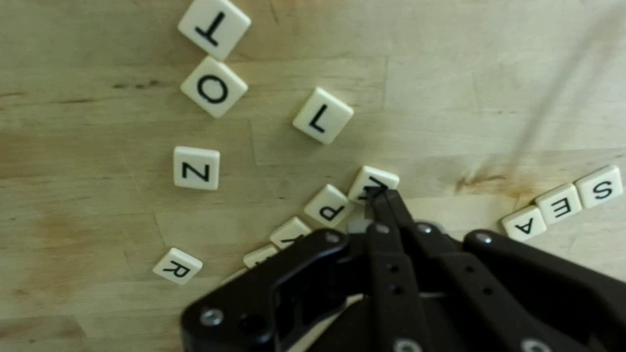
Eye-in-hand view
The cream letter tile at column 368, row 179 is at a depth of 0.168 m.
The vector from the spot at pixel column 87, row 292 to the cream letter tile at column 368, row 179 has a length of 0.166 m.
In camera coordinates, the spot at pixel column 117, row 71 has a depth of 0.135 m.
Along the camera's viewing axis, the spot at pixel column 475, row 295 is 0.087 m out.
